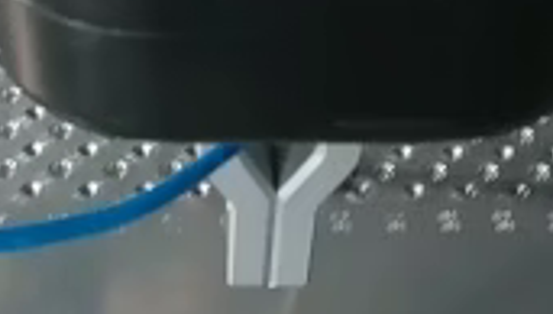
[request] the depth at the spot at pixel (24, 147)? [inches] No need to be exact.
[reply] Maybe 14 in.
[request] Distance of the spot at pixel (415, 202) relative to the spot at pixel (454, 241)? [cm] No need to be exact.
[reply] About 2 cm, straight-line.
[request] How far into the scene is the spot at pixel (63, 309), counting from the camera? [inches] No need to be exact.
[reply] Maybe 12 in.
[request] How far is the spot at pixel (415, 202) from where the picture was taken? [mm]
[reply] It's roughly 363 mm from the lens.
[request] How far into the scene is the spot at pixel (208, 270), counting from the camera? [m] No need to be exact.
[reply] Approximately 0.33 m.
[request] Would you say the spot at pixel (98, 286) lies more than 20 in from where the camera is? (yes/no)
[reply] no
